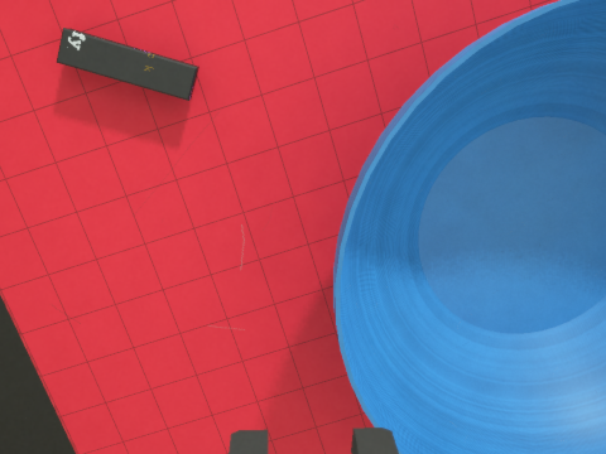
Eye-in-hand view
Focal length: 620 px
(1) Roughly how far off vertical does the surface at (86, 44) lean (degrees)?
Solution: 89 degrees
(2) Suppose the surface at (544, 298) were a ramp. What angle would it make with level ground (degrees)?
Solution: 0 degrees
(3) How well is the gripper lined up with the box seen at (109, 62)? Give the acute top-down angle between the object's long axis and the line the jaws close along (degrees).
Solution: 18 degrees
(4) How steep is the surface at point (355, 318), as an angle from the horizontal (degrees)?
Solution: 60 degrees
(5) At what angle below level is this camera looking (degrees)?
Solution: 73 degrees
